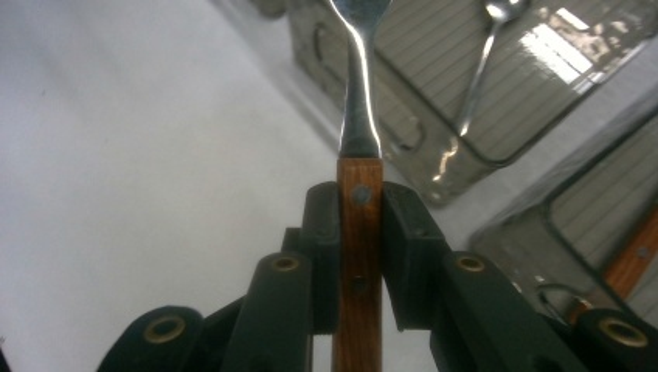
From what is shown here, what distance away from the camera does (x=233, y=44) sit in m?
0.246

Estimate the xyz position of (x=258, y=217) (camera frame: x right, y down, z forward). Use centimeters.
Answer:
(-4.3, 2.0, 20.7)

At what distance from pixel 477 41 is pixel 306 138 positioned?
14.9 cm

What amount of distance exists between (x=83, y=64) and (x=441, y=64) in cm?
25.6

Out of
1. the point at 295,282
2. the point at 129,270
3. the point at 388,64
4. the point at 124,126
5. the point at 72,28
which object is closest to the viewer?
the point at 295,282

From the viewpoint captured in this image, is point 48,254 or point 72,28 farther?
point 72,28

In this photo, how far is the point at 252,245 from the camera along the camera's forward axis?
202 millimetres

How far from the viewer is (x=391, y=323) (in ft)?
0.620

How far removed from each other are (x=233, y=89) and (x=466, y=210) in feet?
0.573

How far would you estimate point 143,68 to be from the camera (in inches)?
9.37

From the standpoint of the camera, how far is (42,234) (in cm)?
20.1

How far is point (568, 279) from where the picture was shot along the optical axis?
5.43 inches

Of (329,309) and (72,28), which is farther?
(72,28)

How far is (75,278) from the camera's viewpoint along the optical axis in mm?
194

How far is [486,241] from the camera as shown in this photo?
0.608 feet

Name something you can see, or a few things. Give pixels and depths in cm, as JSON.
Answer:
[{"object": "fork", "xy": [359, 155], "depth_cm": 8.8}]

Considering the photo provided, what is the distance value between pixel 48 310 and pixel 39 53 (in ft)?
0.592

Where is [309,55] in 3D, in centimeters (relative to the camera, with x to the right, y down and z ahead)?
(-1.2, -8.2, 21.2)
